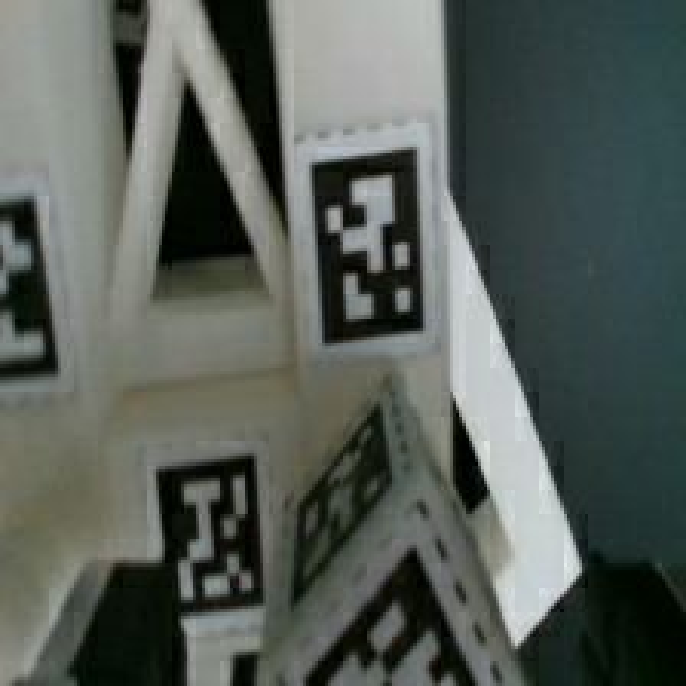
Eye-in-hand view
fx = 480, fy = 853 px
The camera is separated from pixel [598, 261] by 19.9 cm.
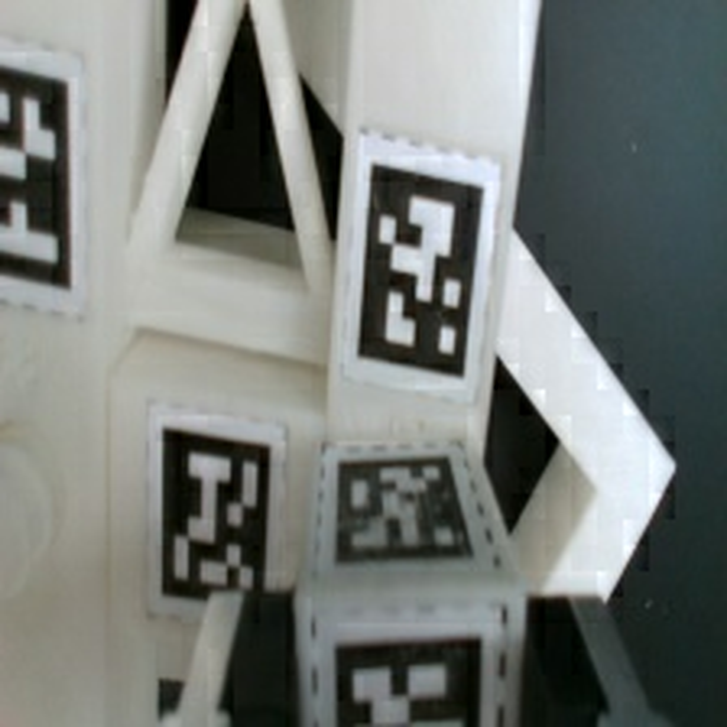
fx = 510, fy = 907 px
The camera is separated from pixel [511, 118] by 9.1 cm.
